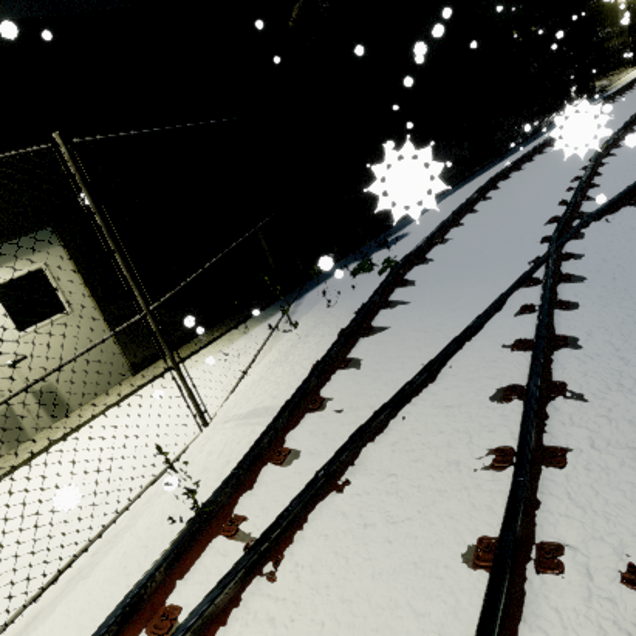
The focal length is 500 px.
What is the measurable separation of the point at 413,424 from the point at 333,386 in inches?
47.1

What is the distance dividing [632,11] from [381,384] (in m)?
33.2

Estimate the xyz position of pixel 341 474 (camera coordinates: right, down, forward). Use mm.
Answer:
(177, 1167, 3592)

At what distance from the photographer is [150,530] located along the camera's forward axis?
3841 mm

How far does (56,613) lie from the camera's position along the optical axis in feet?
11.2

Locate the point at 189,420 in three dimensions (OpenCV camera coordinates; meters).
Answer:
(-1.52, 1.24, 5.88)

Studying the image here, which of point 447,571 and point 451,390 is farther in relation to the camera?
point 451,390

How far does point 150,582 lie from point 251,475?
3.53 ft

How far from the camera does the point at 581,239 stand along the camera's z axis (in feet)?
20.4

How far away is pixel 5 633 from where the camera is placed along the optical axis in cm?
358

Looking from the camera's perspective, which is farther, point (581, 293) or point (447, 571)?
point (581, 293)

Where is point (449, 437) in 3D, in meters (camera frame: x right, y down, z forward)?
(0.97, 0.88, 3.55)

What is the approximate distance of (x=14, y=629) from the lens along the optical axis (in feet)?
11.8

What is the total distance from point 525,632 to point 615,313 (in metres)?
3.24

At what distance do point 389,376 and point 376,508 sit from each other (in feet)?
5.41

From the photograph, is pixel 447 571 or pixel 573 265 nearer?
pixel 447 571

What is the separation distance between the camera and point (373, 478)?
3449mm

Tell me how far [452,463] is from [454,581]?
0.93m

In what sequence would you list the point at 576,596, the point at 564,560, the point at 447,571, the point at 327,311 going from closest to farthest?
the point at 576,596 < the point at 564,560 < the point at 447,571 < the point at 327,311

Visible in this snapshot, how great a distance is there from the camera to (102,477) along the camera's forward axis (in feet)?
17.4

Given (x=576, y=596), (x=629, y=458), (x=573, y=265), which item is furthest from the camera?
(x=573, y=265)

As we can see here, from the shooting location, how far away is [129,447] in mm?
5739

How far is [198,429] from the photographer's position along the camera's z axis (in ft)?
18.3
